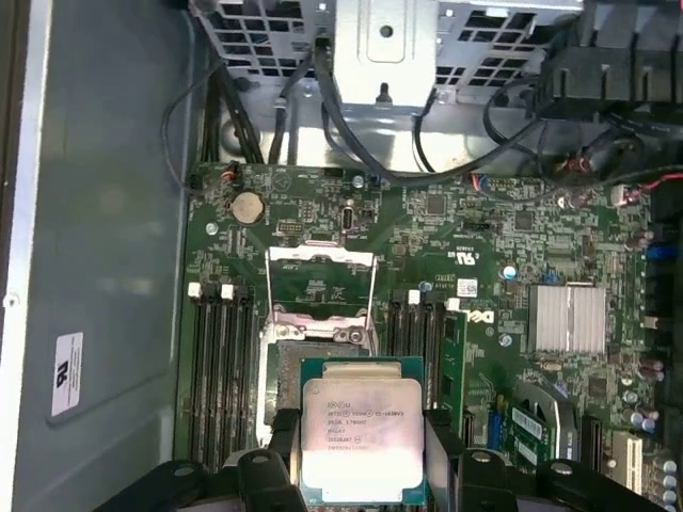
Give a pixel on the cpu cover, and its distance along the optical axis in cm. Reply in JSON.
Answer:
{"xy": [321, 280], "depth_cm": 27.6}

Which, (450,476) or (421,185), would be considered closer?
(450,476)

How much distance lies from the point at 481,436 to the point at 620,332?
11.4cm

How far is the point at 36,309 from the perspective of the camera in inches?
5.69

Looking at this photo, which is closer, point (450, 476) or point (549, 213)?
point (450, 476)

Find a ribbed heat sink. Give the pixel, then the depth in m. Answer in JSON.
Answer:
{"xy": [568, 318], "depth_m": 0.263}

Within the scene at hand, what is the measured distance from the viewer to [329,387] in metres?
0.152

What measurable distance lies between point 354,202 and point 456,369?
0.388ft

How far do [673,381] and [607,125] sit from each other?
164 millimetres

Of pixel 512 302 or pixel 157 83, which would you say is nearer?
pixel 157 83

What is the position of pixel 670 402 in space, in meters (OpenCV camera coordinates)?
(0.204, 0.087, 0.257)

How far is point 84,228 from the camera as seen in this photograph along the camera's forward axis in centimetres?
17.0

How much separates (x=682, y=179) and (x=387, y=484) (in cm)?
25.1

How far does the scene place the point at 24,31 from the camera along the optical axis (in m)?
0.132

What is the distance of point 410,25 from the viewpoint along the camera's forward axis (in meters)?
0.200

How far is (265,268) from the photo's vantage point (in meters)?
0.277

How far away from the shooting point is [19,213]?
0.129 meters

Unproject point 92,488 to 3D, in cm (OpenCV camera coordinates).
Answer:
(-11.1, 10.3, 18.9)

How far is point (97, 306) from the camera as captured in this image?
0.606 ft
